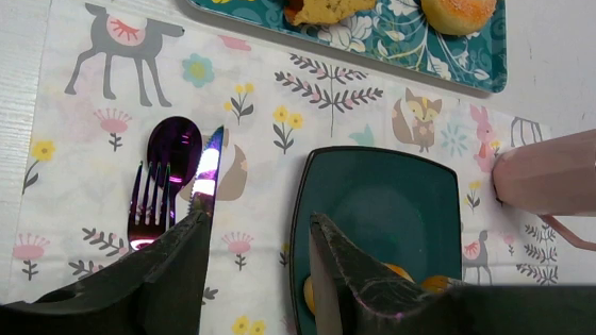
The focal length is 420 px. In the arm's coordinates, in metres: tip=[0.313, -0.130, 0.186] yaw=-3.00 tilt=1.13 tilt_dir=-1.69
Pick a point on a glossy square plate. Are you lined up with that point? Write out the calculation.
Glossy square plate: pixel (393, 200)
Going straight down, the gripper lands at: (154, 235)
Error right in the image ≈ 0.205 m
Error up in the image ≈ 0.033 m
Image right, in the arm's axes = (cos(yaw), sin(yaw)) = (cos(-3.00), sin(-3.00)) = (-0.990, -0.141)
Image up, in the arm's axes = (-sin(yaw), cos(yaw)) = (0.141, -0.990)
Move = error right × image right + error up × image up = 0.205 × (-0.990, -0.141) + 0.033 × (0.141, -0.990) = (-0.198, -0.062) m
Target = tip + move = (0.313, -0.130) + (-0.198, -0.062) = (0.115, -0.192) m
Distance to move = √((-0.198)² + (-0.062)²) = 0.207 m
Lined up (within 0.02 m)? 0.207 ≥ 0.02, so no
